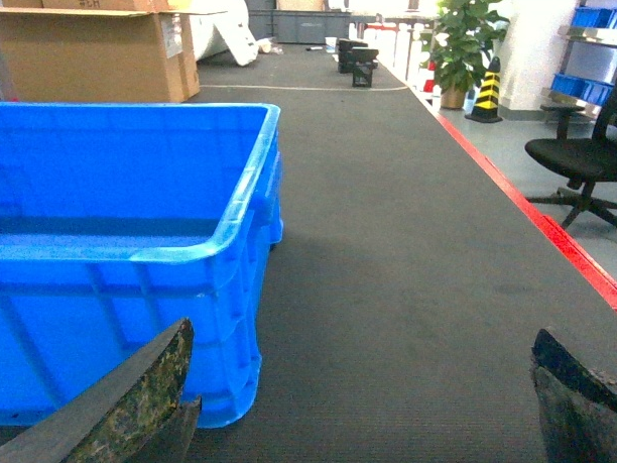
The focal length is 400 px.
### what depth is the surface at (419, 288) at
Give it in millimeters. Roughly is fine. Don't use digits.
four hundred sixty-seven millimetres

### What's the depth of the surface at (141, 127) in this frame? Give it in millimeters. Roughly is fine. Don't use digits.
five hundred twelve millimetres

### Which is nearer to us in this shot, the surface at (88, 357) or the surface at (445, 315)?
the surface at (88, 357)

